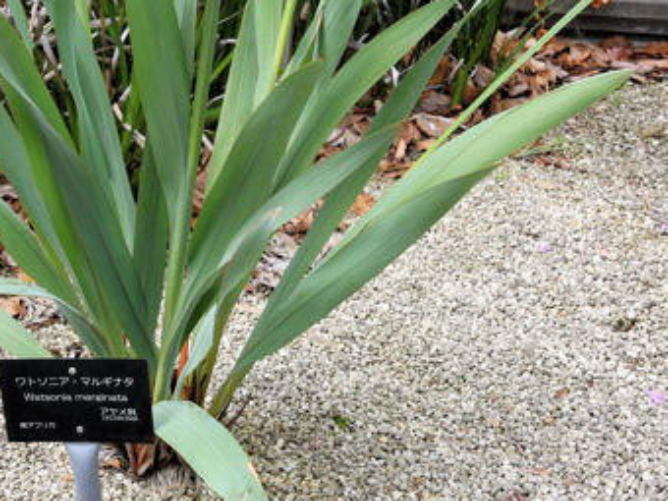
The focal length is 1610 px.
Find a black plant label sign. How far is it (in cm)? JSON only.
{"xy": [75, 399], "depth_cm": 130.7}
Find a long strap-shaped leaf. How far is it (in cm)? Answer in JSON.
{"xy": [413, 211], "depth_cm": 128.5}
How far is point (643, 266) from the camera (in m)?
1.856
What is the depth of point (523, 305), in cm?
178.2
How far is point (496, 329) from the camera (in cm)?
173.7
